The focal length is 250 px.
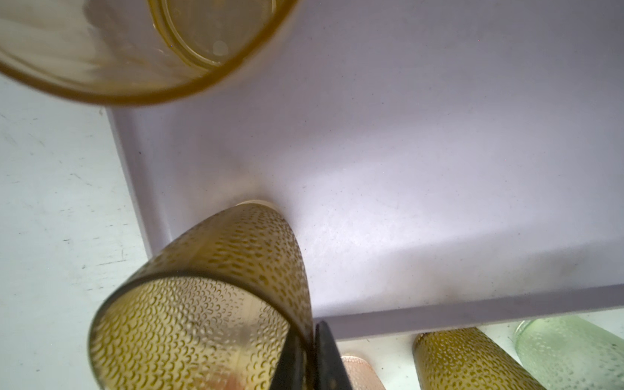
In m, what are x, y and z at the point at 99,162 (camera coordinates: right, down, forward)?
(-0.117, -0.017, 0.137)

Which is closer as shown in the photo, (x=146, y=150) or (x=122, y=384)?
(x=122, y=384)

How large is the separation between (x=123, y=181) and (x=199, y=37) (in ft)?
0.281

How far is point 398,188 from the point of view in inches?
5.91

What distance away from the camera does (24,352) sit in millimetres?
174

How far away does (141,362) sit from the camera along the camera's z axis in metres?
0.096

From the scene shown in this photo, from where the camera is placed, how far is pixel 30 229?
14.6 cm

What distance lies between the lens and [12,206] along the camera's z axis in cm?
14.1

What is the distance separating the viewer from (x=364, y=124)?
0.451 feet

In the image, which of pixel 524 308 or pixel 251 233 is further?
pixel 524 308

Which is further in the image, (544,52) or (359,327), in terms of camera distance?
(359,327)

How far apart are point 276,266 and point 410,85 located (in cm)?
10.9

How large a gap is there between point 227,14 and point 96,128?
0.090 meters

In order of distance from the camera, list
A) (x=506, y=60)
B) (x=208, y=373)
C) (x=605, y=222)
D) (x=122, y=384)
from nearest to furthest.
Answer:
(x=122, y=384) < (x=208, y=373) < (x=506, y=60) < (x=605, y=222)

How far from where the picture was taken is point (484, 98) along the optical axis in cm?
13.8

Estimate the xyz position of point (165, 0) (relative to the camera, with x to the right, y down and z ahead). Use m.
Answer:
(-0.068, -0.084, 0.113)

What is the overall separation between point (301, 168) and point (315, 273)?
0.220 feet

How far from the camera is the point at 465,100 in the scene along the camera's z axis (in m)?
0.137

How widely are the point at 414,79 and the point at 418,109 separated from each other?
15 millimetres

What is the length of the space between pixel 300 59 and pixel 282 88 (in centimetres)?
1.6

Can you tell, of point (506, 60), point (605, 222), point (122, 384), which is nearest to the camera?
point (122, 384)

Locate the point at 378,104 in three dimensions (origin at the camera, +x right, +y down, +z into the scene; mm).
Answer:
(35, -46, 135)

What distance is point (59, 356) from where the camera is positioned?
6.98 inches
